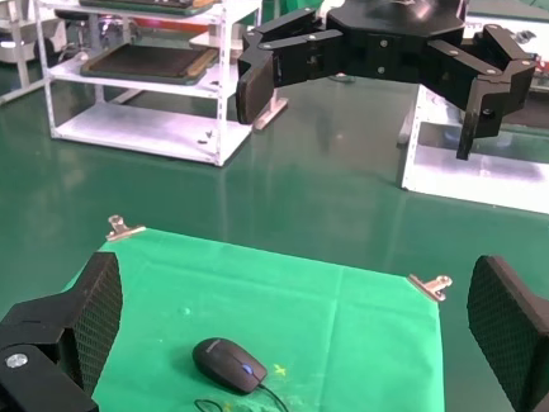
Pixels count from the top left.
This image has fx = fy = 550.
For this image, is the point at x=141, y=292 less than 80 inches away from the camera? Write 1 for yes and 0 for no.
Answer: 1
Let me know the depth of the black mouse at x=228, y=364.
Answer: 27.0 inches
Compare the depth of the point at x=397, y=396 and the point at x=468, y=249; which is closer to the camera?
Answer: the point at x=397, y=396
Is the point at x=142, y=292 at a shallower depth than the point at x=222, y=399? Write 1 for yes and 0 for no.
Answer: 0
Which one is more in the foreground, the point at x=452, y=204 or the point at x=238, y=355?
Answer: the point at x=238, y=355
